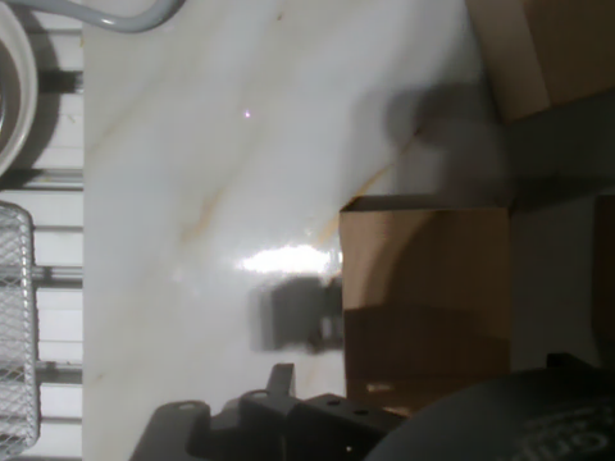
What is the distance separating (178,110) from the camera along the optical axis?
0.870 ft

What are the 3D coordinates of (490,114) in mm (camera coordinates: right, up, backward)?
(82, 52, -258)

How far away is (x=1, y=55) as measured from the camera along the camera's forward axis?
0.831ft

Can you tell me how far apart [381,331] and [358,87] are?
11.4cm

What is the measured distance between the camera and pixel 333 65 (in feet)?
0.855

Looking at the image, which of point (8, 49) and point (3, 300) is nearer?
point (8, 49)

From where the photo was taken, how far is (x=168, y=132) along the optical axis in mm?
266

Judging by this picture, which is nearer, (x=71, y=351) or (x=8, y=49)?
(x=8, y=49)

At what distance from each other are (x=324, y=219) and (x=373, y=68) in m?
0.071

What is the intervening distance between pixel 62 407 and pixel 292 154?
0.527 feet

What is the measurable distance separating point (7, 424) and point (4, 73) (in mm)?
161

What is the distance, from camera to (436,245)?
0.669ft

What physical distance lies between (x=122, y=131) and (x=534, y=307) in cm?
20.4

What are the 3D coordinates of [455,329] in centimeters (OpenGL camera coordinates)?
(5.3, -3.5, -20.5)

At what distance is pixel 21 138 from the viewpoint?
0.251 m

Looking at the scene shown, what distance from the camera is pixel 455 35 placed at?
10.13 inches

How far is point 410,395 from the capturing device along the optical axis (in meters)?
0.207

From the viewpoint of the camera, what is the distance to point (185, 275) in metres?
0.268

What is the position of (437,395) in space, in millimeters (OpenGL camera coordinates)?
(46, -59, -206)

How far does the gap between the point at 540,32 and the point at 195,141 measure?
0.490 feet
